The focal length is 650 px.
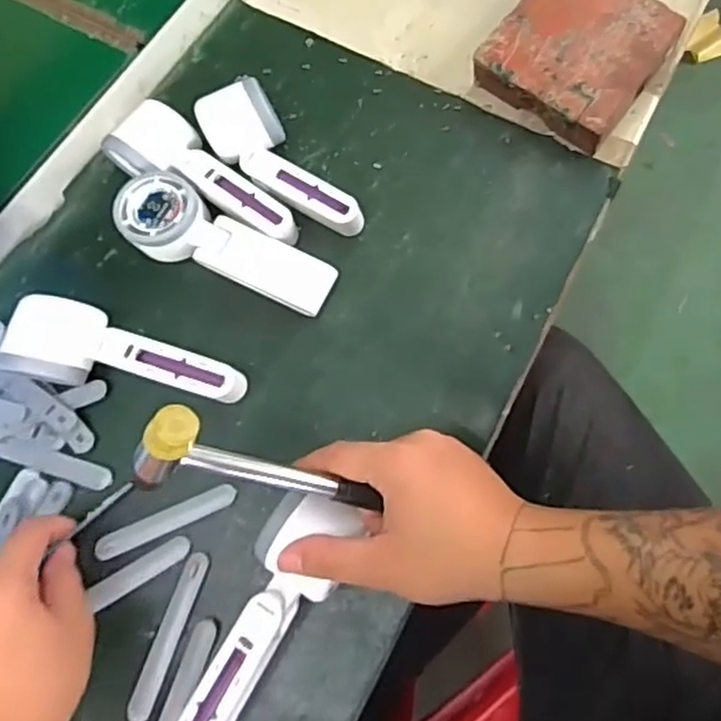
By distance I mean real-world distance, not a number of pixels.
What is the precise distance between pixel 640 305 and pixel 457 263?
0.917m

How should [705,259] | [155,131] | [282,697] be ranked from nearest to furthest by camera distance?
[282,697]
[155,131]
[705,259]

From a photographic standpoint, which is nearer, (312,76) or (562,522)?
(562,522)

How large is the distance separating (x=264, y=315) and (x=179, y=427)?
0.167 metres

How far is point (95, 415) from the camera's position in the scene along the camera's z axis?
0.548m

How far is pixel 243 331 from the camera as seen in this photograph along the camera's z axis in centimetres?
53.7

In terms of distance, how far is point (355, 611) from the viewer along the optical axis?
0.487 metres

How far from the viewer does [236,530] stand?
51.2cm

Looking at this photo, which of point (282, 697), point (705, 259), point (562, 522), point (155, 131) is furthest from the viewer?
point (705, 259)

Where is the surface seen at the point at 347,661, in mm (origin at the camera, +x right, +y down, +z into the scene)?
(-1, 185, 482)

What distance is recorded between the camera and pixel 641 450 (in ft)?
1.797

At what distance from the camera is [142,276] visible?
0.563 metres

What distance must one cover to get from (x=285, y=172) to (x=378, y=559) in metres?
0.289

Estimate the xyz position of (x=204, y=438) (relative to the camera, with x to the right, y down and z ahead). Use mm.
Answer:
(-106, 48, 523)

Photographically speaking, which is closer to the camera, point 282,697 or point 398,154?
point 282,697

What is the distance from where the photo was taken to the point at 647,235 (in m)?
1.271

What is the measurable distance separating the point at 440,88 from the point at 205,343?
290mm

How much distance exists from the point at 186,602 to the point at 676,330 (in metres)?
1.044

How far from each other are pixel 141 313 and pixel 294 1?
319 mm

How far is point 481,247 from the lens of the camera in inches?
20.15

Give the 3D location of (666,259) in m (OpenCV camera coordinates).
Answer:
(0.625, -0.205, 1.234)

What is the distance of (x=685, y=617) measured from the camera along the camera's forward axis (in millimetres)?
350
